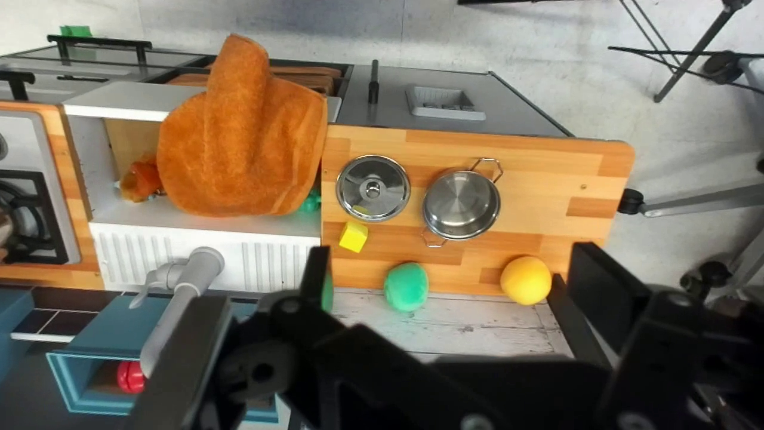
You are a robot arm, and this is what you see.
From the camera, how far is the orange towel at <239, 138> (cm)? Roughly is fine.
About 52 centimetres.

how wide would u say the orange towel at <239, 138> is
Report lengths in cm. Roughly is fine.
roughly 19 centimetres

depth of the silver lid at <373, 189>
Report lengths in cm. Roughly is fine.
Looks like 58 centimetres.

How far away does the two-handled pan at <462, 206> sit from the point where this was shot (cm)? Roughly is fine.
About 58 centimetres from the camera.

